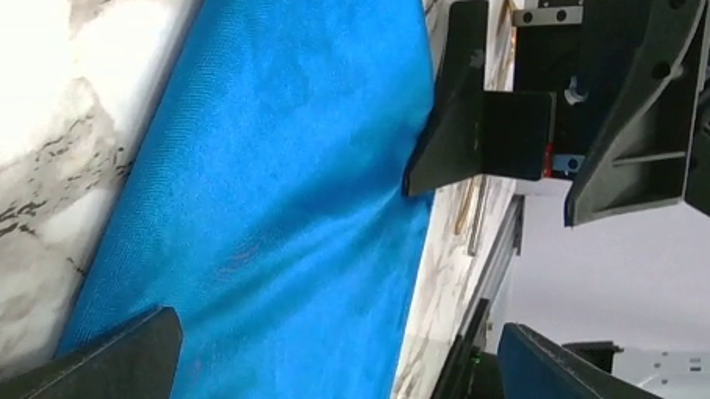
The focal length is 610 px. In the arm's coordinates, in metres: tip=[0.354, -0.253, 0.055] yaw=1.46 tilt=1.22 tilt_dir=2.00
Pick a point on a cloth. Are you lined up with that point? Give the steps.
Cloth: at (263, 219)
Where the gripper would land if lowered straight down: (193, 309)
Offset right in the image ≈ 0.037 m
Offset up in the image ≈ 0.014 m
Image right, in the arm's axes = (cos(yaw), sin(yaw)) = (cos(1.46), sin(1.46)) = (0.111, 0.994)
Image up, in the arm's axes = (-sin(yaw), cos(yaw)) = (-0.994, 0.111)
Move = offset right × image right + offset up × image up = 0.037 × (0.111, 0.994) + 0.014 × (-0.994, 0.111) = (-0.010, 0.038) m
Goal = tip + move = (0.354, -0.253) + (-0.010, 0.038) = (0.344, -0.215) m
Length of the move = √((-0.010)² + 0.038²) = 0.039 m
Lined up (within 0.02 m)? 0.039 ≥ 0.02, so no
